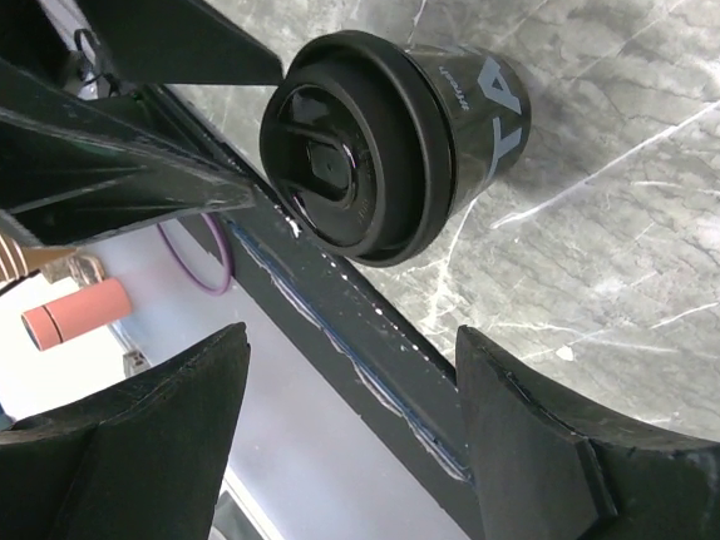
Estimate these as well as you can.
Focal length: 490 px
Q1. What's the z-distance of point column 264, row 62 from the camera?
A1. ~21.0cm

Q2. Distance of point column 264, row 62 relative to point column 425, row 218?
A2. ~10.2cm

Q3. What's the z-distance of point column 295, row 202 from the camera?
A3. ~20.6cm

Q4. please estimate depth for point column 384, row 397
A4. ~39.5cm

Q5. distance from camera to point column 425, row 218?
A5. ~17.0cm

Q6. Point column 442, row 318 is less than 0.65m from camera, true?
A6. yes

